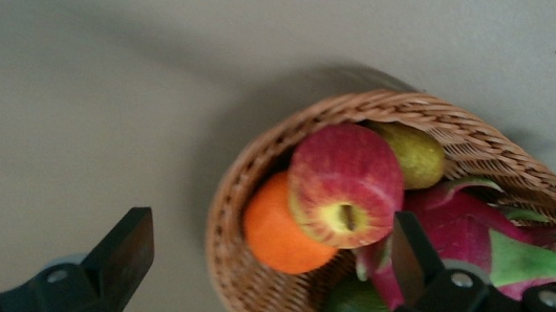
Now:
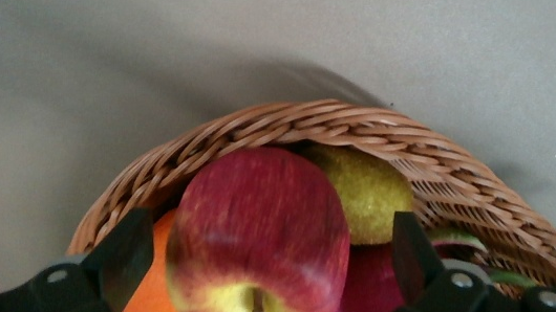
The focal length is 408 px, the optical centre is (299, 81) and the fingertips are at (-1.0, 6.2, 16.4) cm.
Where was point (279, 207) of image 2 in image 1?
[359, 155]
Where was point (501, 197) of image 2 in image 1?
[508, 149]
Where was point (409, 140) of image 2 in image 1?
[438, 113]
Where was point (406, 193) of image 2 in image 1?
[439, 152]
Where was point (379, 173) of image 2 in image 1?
[418, 138]
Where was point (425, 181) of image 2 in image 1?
[453, 144]
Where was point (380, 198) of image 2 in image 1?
[420, 154]
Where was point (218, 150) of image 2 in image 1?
[310, 128]
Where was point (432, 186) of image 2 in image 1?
[458, 148]
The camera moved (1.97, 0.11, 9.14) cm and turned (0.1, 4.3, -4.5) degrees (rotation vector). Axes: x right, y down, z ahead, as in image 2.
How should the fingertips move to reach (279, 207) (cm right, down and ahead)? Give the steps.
Match in image 1: (359, 155)
Lens distortion: small
With the camera's turn undone = (359, 155) rotated by (-0.1, -4.3, 4.5) degrees = (322, 158)
Shift in y = 158 - 207 = -49 px
Pixels from centre = 158 - 81 = 77 px
Depth = (focal length · move down - pixels from centre · move ahead) / shift = (408 · 0.11 - 77 · 9.14) / (-49) = (44.88 - 703.78) / (-49) = -658.9 / (-49) = 13.4 cm
Right of the camera = (x - centre x) · depth / focal length = (279 - 299) · 13.4 / 408 = -0.7 cm
Down from the camera = (y - centre y) · depth / focal length = (207 - 81) · 13.4 / 408 = 4.1 cm
Offset = (right, down, depth) - fingertips = (-0.7, 4.1, 13.4) - (-1.0, 6.2, 16.4) = (0.3, -2.1, -3.0) cm
Would the fingertips close on that exact spot? no
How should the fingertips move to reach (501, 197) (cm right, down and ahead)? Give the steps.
Match in image 1: (508, 149)
Lens distortion: small
With the camera's turn undone = (508, 149) rotated by (-0.1, -4.3, 4.5) degrees = (465, 162)
Shift in x = 465 - 501 = -36 px
Pixels from centre = 465 - 299 = 166 px
Depth = (focal length · move right - pixels from centre · move ahead) / shift = (408 · 1.97 - 166 · 9.14) / (-36) = (803.76 - 1517.24) / (-36) = -713.48 / (-36) = 19.8 cm
Right of the camera ≈ 9.9 cm
Down from the camera ≈ 5.7 cm
Offset = (right, down, depth) - fingertips = (9.9, 5.7, 19.8) - (-1.0, 6.2, 16.4) = (10.9, -0.5, 3.4) cm
Would the fingertips close on that exact spot? no
